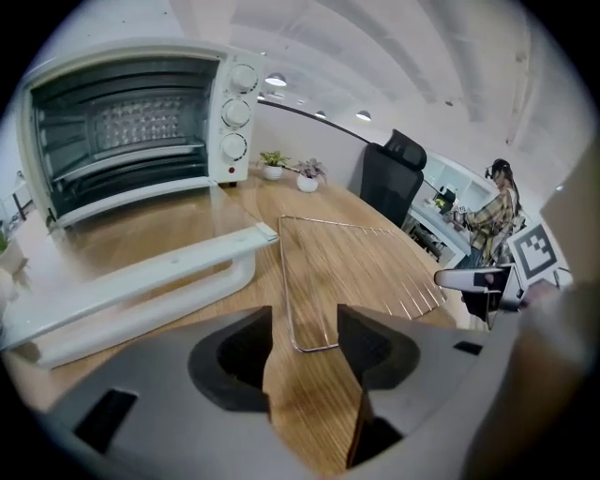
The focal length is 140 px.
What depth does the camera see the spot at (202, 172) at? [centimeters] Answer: 22.9 cm
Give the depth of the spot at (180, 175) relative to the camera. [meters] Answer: 0.210 m
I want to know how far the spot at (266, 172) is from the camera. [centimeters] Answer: 36.9 cm
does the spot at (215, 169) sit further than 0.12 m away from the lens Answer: yes
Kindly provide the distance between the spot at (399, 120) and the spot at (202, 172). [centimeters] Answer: 614.4 cm
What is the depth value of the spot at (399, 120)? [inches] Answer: 134.4 in
